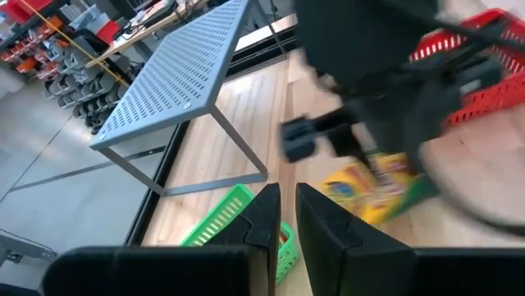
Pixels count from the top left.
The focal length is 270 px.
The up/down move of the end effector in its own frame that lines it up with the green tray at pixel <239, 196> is 11.5 centimeters down.
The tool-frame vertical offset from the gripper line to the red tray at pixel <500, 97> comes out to 1.4 centimeters up.
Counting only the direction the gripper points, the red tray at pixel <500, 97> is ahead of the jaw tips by 17.9 centimeters.
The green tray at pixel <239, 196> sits 23.5 centimeters from the gripper's fingertips.
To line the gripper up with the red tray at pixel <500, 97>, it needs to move 23.3 centimeters right.
